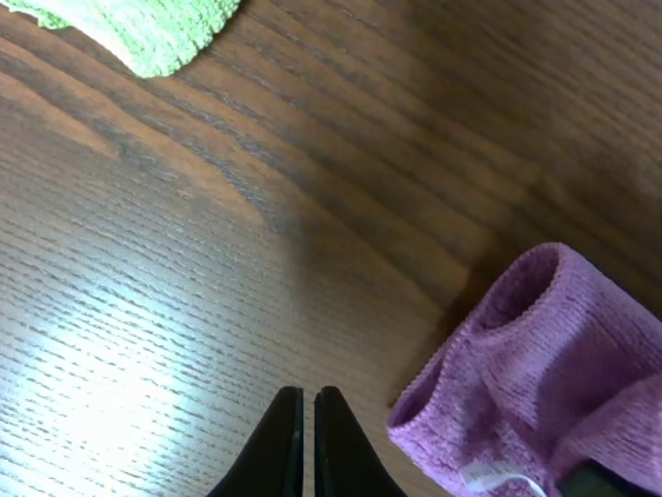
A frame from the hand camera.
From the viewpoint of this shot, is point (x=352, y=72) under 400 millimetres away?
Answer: yep
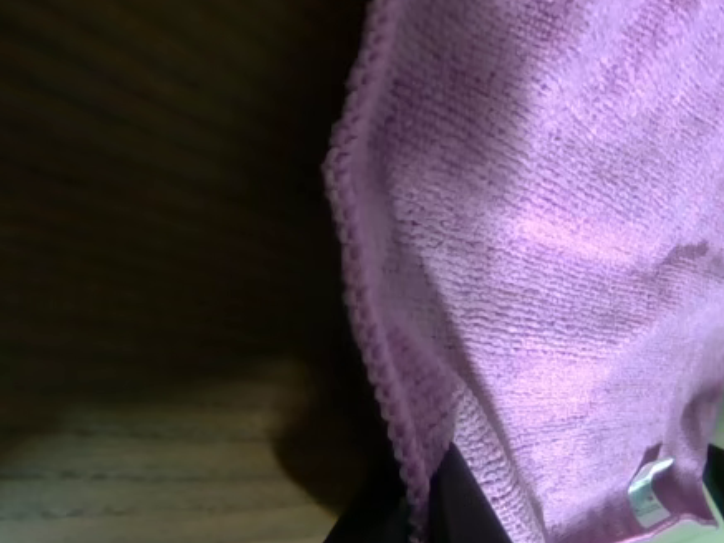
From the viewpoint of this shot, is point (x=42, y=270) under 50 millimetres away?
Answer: nope
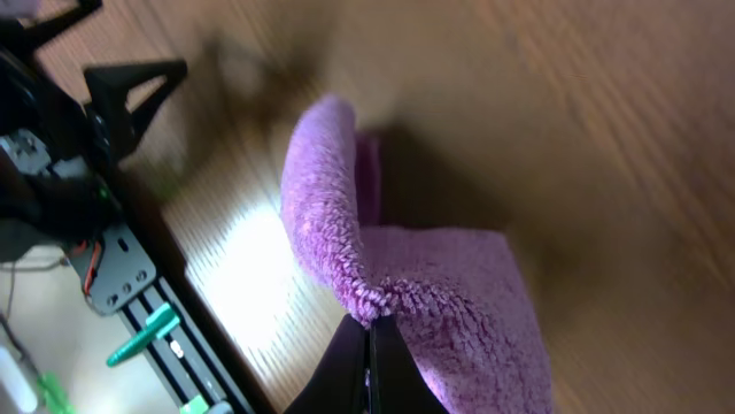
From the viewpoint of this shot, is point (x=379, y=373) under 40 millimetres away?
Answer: nope
